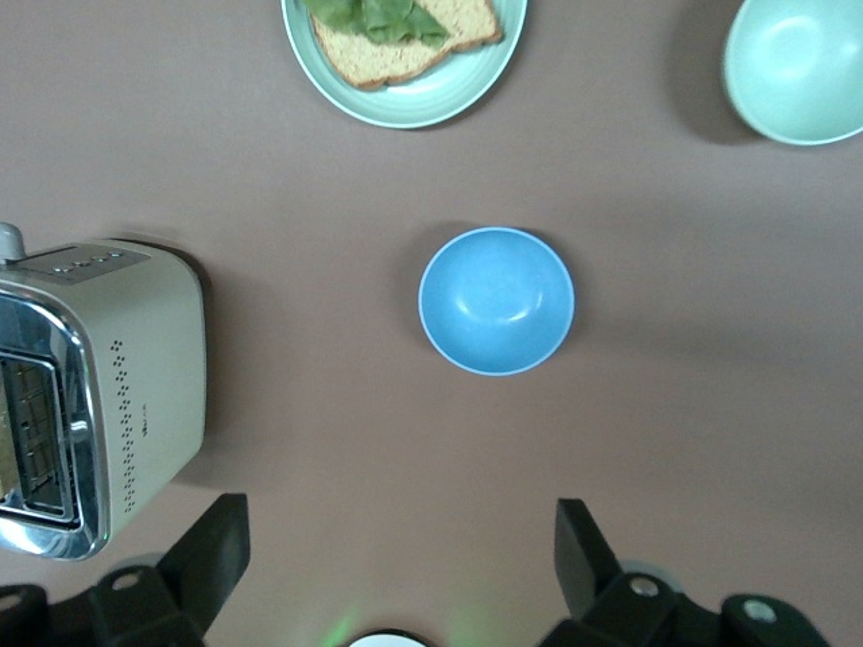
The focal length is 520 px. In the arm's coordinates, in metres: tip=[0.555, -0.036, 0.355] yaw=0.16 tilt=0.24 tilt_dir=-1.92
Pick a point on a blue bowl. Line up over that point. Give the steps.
Blue bowl: pixel (495, 289)
Going straight down, the gripper lands at: (469, 284)
Gap right in the image ≈ 0.025 m
Gap up in the image ≈ -0.005 m
Image right, in the arm's axes = (cos(yaw), sin(yaw)) = (cos(0.16), sin(0.16)) = (0.987, 0.159)
Image up, in the arm's axes = (-sin(yaw), cos(yaw)) = (-0.159, 0.987)
Move = gap right × image right + gap up × image up = 0.025 × (0.987, 0.159) + (-0.005) × (-0.159, 0.987) = (0.025, -0.001) m
Goal = tip + move = (0.555, -0.036) + (0.025, -0.001) = (0.580, -0.037) m
Length of the move = √(0.025² + (-0.001)²) = 0.025 m
Lined up already (within 0.02 m)? 0.025 ≥ 0.02, so no
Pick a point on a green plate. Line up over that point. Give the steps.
Green plate: pixel (453, 84)
Going straight down, the gripper lands at: (469, 284)
Gap right in the image ≈ -0.013 m
Gap up in the image ≈ 0.175 m
Image right, in the arm's axes = (cos(yaw), sin(yaw)) = (cos(0.16), sin(0.16)) = (0.987, 0.159)
Image up, in the arm's axes = (-sin(yaw), cos(yaw)) = (-0.159, 0.987)
Move = gap right × image right + gap up × image up = -0.013 × (0.987, 0.159) + 0.175 × (-0.159, 0.987) = (-0.041, 0.171) m
Goal = tip + move = (0.555, -0.036) + (-0.041, 0.171) = (0.514, 0.135) m
Length of the move = √((-0.041)² + 0.171²) = 0.176 m
Lined up already (within 0.02 m)? 0.176 ≥ 0.02, so no
